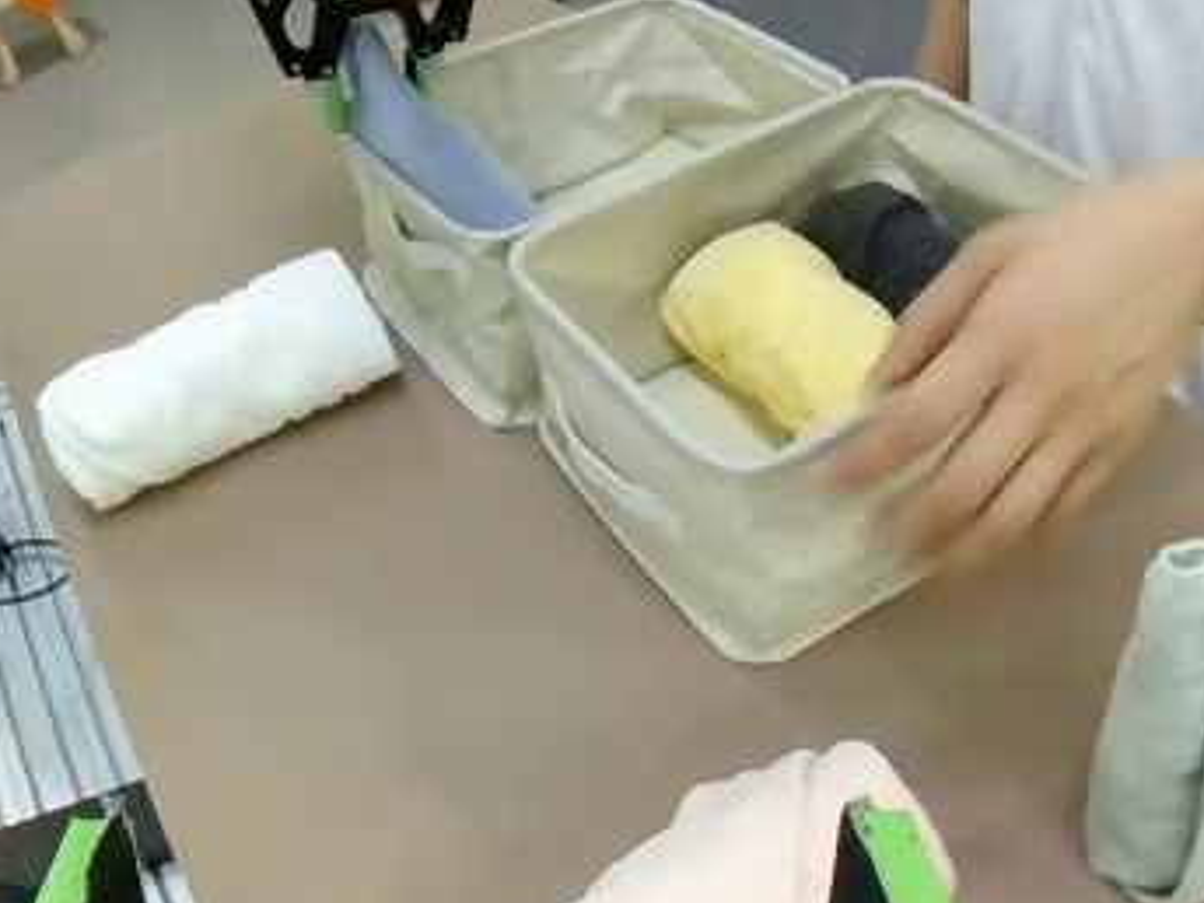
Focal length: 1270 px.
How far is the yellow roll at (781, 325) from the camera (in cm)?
68.3
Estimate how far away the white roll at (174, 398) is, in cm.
76.2
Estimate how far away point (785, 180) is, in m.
0.716
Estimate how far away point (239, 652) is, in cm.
66.7
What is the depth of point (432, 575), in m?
0.681
